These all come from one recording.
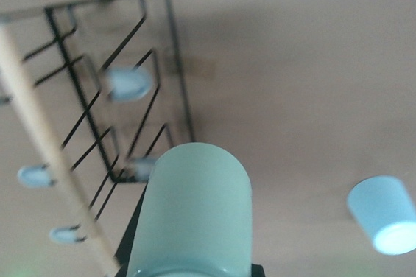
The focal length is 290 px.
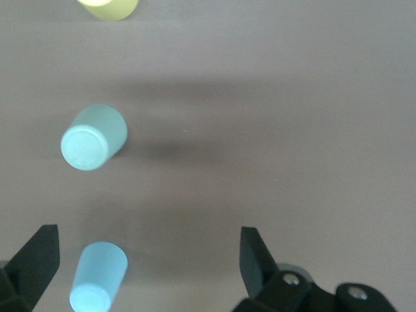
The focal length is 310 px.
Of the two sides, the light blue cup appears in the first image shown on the right.
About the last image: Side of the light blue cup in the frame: left.
